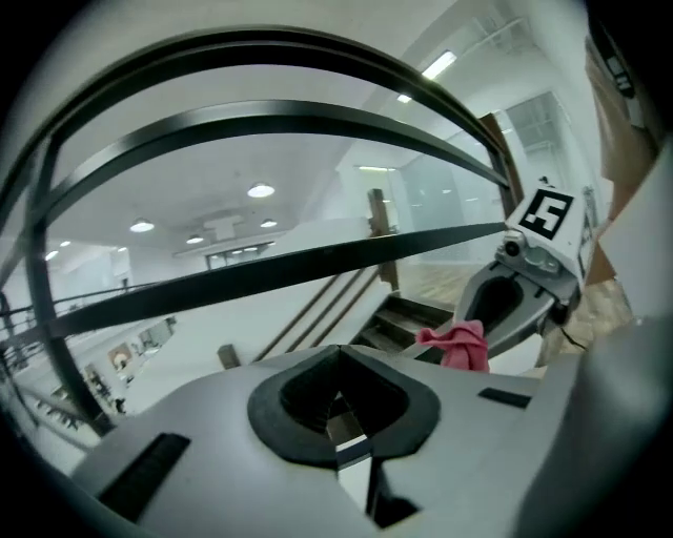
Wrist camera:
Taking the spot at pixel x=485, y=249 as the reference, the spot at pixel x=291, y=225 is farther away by 4.98 metres.
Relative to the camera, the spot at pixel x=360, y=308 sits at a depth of 1.88 metres.
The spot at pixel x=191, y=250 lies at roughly 6.04 metres from the camera.
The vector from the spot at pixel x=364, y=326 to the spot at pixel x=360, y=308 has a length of 0.23 metres.
